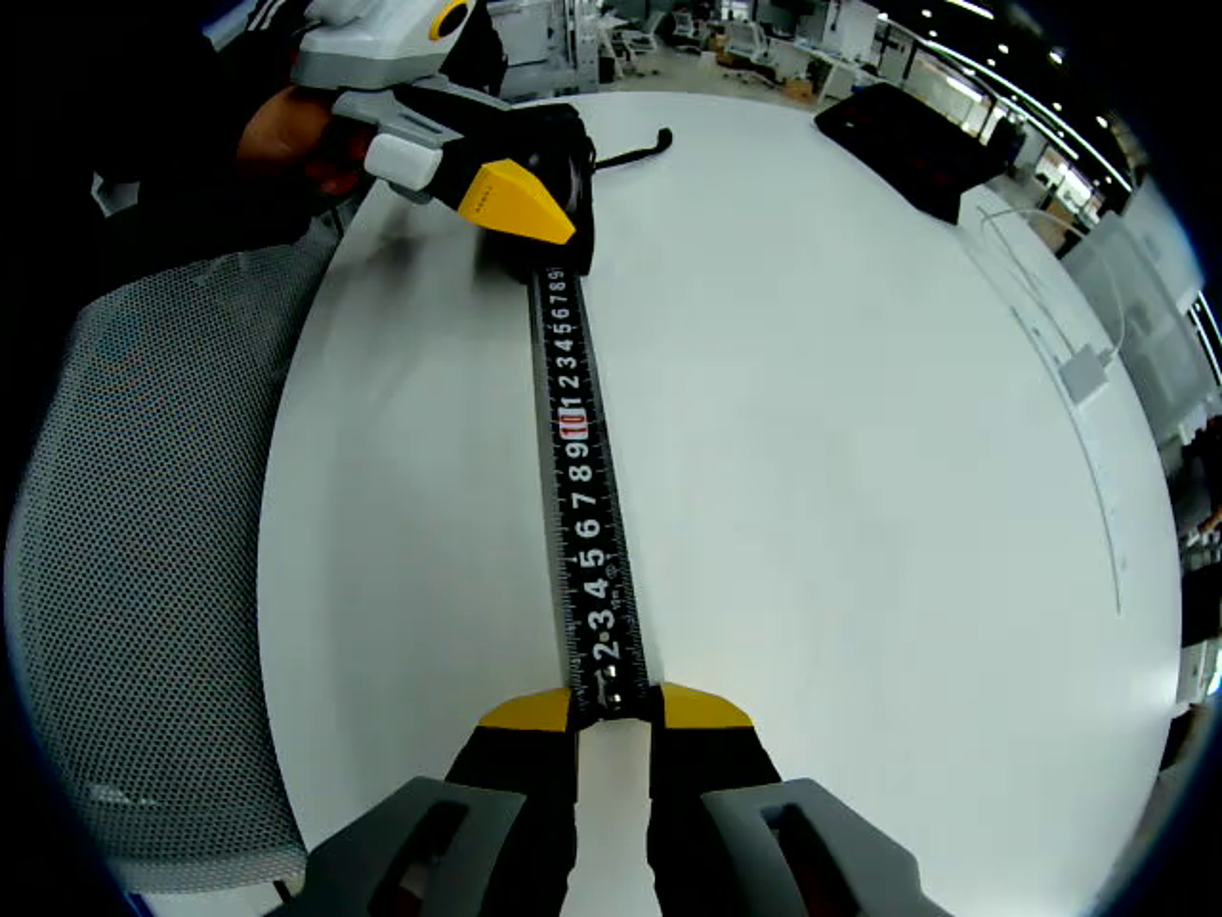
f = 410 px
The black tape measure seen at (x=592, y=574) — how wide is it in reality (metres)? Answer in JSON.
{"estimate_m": 0.024}
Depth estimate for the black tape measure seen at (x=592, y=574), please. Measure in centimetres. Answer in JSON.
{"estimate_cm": 12.2}
